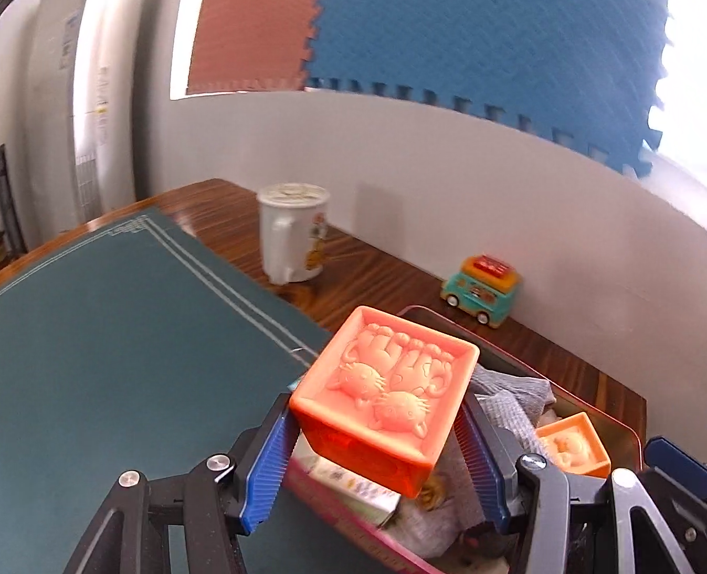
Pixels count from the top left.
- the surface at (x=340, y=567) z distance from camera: 14.4 cm
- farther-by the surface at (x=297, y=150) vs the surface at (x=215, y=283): 16.6 cm
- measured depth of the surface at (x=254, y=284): 38.0 cm
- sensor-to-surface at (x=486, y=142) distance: 32.9 cm
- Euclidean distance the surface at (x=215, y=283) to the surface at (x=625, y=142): 51.6 cm
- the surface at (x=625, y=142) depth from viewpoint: 23.8 cm
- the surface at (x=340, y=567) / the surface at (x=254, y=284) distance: 31.4 cm
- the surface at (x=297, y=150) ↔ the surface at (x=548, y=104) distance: 41.7 cm
